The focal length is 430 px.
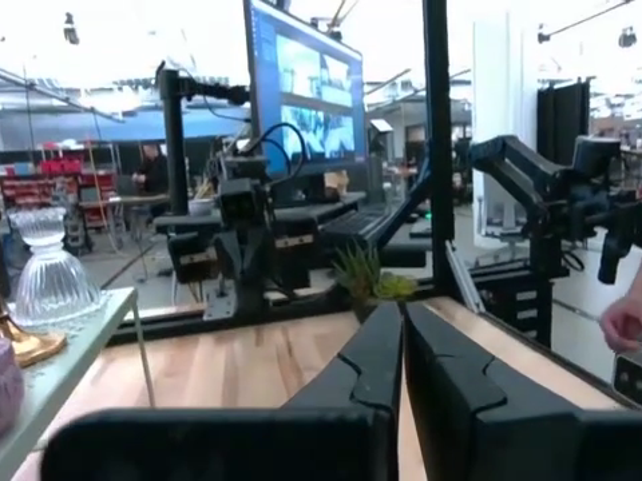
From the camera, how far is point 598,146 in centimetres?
66.1

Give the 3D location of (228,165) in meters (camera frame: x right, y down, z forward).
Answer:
(-0.116, -0.096, 0.565)

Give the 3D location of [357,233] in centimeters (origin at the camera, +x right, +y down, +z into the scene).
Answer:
(7.2, -1.4, 82.6)

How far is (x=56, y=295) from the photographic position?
1.222 ft

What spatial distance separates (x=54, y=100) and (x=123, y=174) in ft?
2.296

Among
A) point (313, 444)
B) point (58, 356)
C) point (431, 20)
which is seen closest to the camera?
point (313, 444)

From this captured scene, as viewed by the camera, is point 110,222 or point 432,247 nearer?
point 432,247

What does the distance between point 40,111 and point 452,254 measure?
352.5 centimetres

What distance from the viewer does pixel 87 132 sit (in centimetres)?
336.5

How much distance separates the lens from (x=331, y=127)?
41.00 inches

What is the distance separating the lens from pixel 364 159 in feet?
3.983

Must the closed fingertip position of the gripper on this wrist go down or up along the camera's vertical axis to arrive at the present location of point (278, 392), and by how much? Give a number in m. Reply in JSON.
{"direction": "down", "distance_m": 0.144}

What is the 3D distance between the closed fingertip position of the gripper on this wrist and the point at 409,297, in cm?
53.2

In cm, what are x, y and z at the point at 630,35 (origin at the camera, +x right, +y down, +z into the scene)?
(210.3, -139.9, 274.2)

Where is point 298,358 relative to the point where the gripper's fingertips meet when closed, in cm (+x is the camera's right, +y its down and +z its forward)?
(-4.7, 12.7, 43.5)

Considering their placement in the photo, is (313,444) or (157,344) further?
(157,344)

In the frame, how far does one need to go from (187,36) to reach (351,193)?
291.2 centimetres

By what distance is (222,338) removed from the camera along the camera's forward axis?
61.5cm

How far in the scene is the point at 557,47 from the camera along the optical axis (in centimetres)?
306.4

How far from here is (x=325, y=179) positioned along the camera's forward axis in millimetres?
1016

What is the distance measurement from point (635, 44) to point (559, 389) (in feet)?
10.934

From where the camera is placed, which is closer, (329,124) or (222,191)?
(222,191)

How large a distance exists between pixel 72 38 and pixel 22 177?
3.575 ft

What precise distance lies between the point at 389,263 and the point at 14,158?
3.309m

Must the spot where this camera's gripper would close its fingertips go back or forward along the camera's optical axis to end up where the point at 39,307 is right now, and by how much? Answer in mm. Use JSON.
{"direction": "forward", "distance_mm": 260}

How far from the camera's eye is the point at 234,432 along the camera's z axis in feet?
0.118

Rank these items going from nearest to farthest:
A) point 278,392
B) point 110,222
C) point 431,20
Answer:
point 278,392, point 431,20, point 110,222
